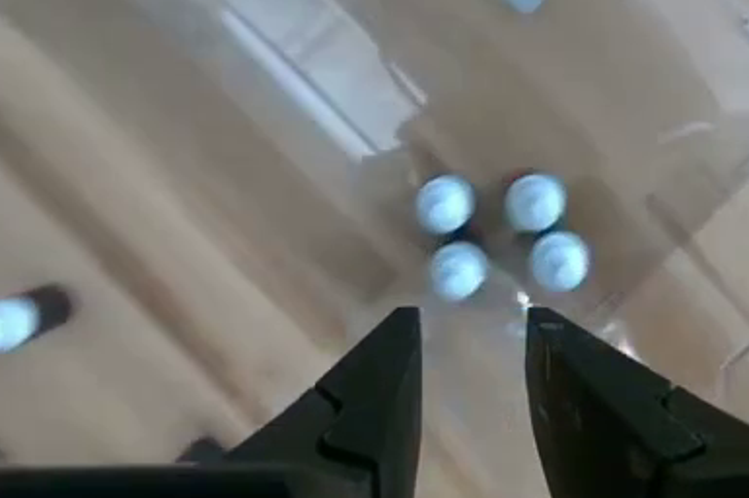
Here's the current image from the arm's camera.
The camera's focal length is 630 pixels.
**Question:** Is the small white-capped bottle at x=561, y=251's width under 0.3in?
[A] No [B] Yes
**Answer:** A

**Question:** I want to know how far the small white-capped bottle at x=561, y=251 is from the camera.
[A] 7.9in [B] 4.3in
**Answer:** A

